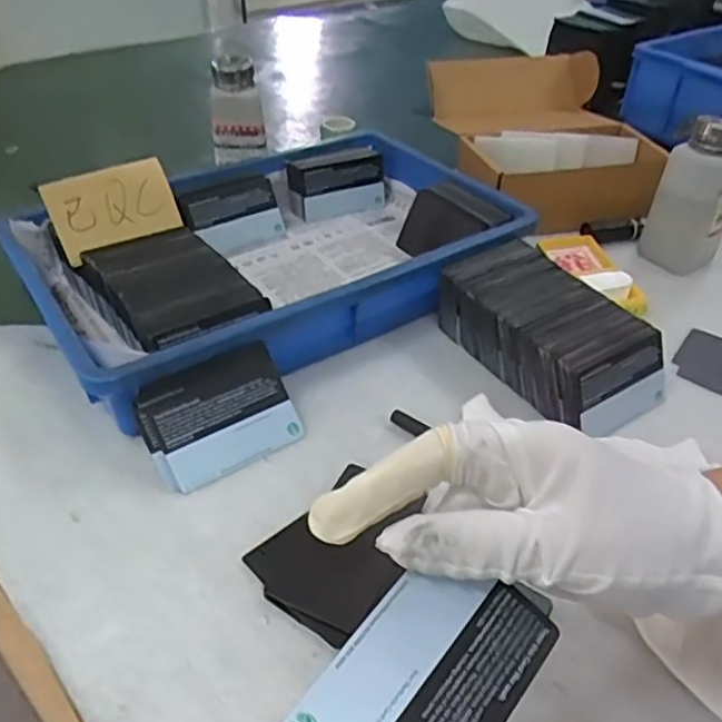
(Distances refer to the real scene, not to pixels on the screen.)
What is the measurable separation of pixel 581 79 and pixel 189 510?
629mm

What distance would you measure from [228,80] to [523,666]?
590 millimetres

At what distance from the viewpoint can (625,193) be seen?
0.622 meters

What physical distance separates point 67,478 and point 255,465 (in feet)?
0.361

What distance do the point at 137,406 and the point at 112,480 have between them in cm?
4.8

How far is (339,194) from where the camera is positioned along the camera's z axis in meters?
0.651

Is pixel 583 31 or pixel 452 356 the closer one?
pixel 452 356

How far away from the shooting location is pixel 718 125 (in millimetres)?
518

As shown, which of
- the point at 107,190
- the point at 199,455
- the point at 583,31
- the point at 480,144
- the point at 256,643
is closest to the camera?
the point at 256,643

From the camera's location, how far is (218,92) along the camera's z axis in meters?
0.646

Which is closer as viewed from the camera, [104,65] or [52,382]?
[52,382]

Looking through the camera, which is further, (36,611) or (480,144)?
(480,144)

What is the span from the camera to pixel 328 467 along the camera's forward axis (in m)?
0.415

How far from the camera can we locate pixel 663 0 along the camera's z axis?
0.920 metres

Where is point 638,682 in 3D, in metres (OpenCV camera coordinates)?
(0.130, 0.151, 0.307)

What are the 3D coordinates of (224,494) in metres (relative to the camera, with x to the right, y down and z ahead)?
(-0.081, 0.079, 0.398)

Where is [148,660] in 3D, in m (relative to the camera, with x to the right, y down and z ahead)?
(-0.101, 0.142, 0.318)

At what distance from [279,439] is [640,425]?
0.235 metres

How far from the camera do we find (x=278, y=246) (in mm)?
615

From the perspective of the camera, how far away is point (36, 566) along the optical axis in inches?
14.00

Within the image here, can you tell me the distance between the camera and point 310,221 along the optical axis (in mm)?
653

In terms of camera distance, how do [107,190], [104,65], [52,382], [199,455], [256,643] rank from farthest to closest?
[104,65]
[107,190]
[52,382]
[199,455]
[256,643]

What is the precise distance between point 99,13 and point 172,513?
1.449 meters
